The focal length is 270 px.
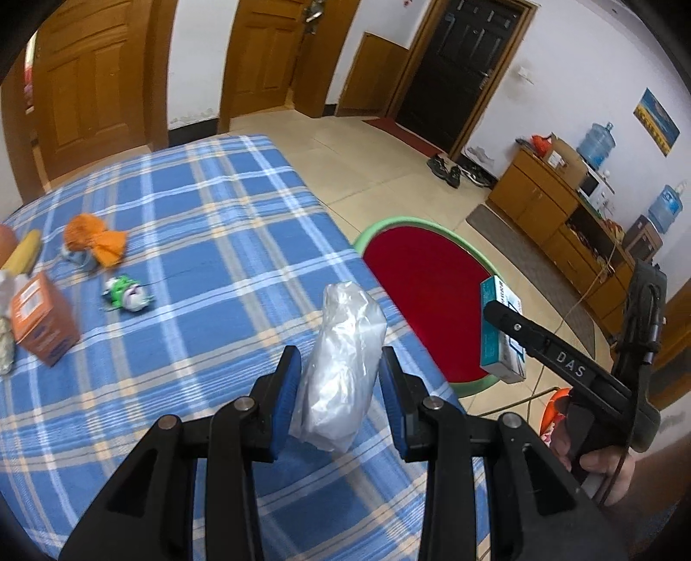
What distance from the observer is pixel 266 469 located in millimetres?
130

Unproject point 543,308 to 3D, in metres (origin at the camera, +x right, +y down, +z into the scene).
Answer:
(1.226, 0.139, 1.271)

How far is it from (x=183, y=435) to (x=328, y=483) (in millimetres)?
117

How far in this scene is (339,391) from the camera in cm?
9.0

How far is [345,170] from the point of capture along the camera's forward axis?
1473 millimetres

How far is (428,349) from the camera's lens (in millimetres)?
500

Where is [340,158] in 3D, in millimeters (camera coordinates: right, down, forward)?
(-13, -810, 1557)

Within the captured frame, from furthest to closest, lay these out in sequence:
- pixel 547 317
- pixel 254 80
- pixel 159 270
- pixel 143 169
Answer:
pixel 254 80 > pixel 547 317 > pixel 143 169 > pixel 159 270

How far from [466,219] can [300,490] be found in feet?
5.678

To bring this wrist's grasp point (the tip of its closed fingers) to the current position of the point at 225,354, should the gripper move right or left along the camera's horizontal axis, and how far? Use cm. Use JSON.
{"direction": "left", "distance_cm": 8.1}

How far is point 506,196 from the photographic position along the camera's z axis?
164.8 cm

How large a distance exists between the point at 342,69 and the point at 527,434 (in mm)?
2461

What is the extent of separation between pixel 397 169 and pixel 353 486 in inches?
72.46

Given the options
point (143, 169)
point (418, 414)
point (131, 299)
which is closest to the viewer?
point (418, 414)

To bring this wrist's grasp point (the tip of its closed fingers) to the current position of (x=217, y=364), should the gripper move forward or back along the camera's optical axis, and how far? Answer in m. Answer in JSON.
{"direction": "forward", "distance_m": 0.030}

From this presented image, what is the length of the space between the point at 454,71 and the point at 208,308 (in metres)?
2.940

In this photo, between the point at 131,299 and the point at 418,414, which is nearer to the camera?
the point at 418,414

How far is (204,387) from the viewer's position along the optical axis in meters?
0.149

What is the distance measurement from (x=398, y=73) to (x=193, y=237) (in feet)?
9.534

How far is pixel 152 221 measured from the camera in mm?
209

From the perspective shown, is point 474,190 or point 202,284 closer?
point 202,284

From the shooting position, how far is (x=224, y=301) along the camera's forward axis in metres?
0.189

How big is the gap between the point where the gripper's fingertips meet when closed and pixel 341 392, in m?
0.040

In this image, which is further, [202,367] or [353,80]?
[353,80]

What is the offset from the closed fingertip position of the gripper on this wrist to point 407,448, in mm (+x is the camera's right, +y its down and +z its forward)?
(18, 11, -68)

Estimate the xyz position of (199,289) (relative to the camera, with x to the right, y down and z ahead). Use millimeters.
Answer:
(-113, 3, 187)

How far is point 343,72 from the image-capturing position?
5.615ft
